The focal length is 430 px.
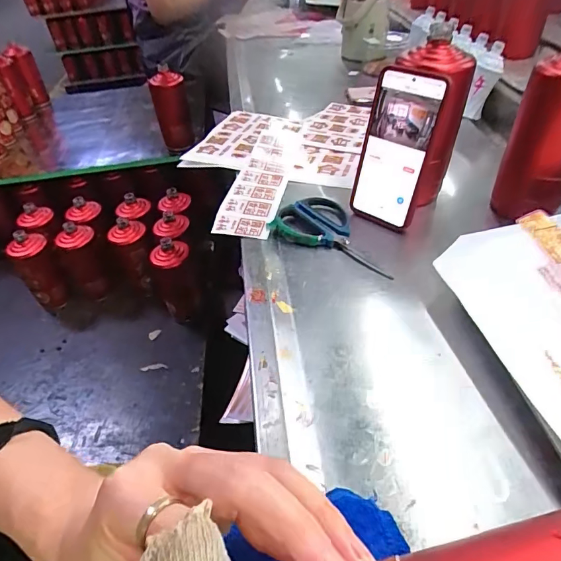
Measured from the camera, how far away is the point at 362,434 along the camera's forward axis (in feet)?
1.066

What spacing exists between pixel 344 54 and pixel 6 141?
968mm

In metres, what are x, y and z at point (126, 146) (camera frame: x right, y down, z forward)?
(-0.436, -0.380, 1.219)

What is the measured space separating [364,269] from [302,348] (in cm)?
12.8

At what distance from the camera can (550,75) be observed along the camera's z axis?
17.70 inches

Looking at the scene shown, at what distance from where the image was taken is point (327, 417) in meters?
0.337

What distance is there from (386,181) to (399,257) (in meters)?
0.094

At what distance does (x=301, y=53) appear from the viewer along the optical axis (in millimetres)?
1182

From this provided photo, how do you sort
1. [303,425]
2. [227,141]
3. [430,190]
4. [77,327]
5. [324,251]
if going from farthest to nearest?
[77,327]
[227,141]
[430,190]
[324,251]
[303,425]

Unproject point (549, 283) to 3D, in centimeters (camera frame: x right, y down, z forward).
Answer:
(25.6, 0.3, 40.9)

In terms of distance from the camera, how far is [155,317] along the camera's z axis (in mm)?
935

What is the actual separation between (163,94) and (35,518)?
39.59 inches

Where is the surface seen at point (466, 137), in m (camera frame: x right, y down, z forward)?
(0.340, -0.261, 0.784)

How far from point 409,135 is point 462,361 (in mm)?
250

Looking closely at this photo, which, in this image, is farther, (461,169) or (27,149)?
(27,149)

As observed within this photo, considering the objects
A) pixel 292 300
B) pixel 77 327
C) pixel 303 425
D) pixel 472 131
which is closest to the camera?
pixel 303 425

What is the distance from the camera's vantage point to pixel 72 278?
3.179ft

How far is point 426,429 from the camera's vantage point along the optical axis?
32.4 cm

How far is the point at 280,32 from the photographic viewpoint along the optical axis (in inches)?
55.10

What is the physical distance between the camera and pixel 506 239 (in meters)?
0.434

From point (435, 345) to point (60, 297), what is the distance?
86.4cm

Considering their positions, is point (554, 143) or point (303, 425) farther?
point (554, 143)

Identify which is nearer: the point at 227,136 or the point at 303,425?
the point at 303,425
